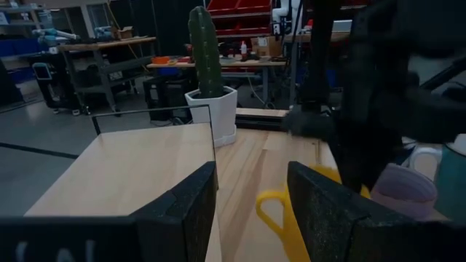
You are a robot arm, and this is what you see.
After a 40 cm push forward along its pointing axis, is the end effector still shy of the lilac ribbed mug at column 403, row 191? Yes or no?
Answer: no
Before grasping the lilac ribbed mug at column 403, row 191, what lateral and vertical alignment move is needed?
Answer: 23.0 cm right, 13.7 cm down
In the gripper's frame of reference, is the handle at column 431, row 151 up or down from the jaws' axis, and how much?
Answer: 10.5 cm down
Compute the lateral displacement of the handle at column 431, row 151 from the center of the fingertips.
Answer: 31.4 cm right
